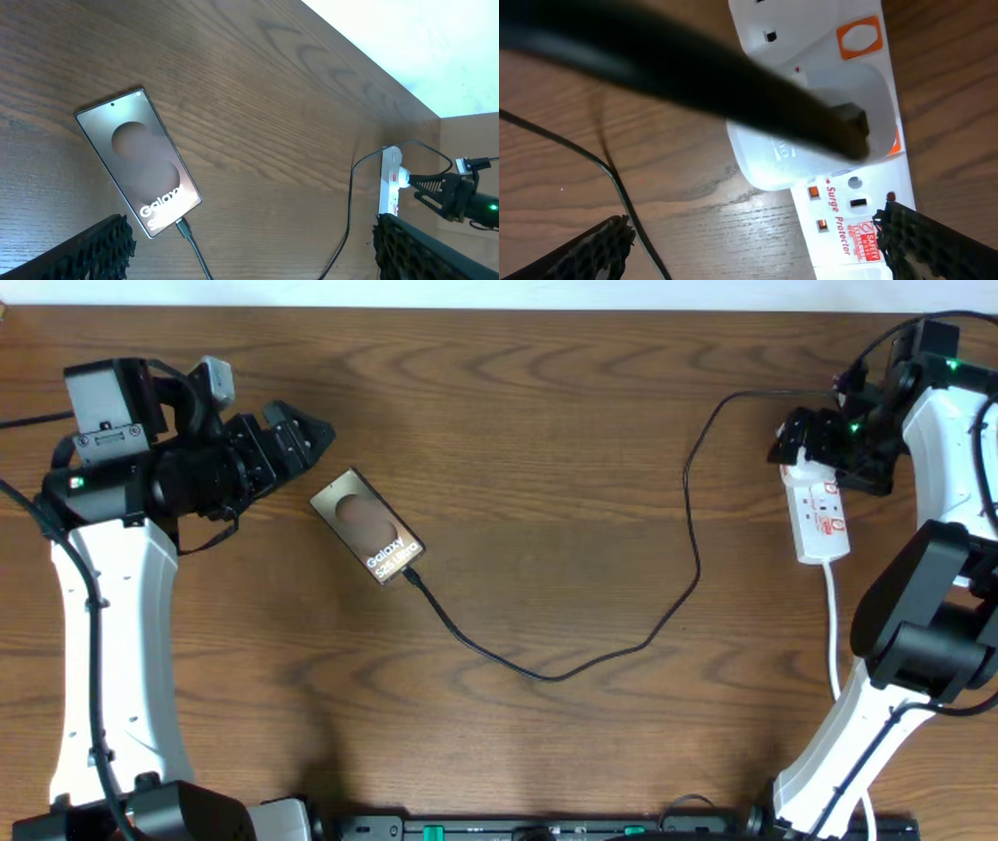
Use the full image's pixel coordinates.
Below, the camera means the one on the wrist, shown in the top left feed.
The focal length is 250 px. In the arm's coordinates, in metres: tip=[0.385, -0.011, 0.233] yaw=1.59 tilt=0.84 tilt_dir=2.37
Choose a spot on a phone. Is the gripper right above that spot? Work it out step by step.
Phone: pixel (139, 169)
Spot straight below the gripper: (117, 186)
Offset right in the picture ≈ 0.021 m
Offset up in the picture ≈ 0.018 m
Picture right, in the arm's axes = (cos(yaw), sin(yaw)) = (cos(1.59), sin(1.59)) = (-0.019, 1.000)
Picture up, in the arm's axes = (-sin(yaw), cos(yaw)) = (-1.000, -0.019)
Move = offset right · picture right + offset up · picture up = 0.021 · (-0.019, 1.000) + 0.018 · (-1.000, -0.019) = (-0.018, 0.021) m
New position = tip + move = (0.385, -0.011) + (-0.018, 0.021) = (0.367, 0.010) m
Length of the move = √((-0.018)² + 0.021²) = 0.028 m
Lined up (within 0.02 m)? 0.028 ≥ 0.02, so no
